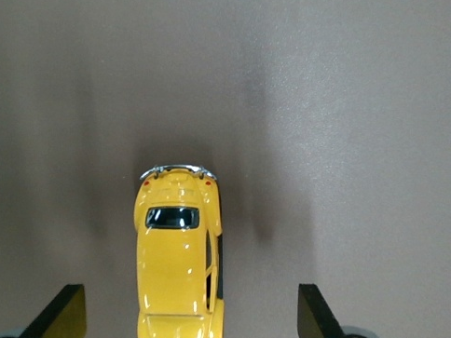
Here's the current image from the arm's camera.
Query: Fingertips to the yellow beetle car at (178,201): how far? In cm, please. Format: JSON
Result: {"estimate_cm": 4}
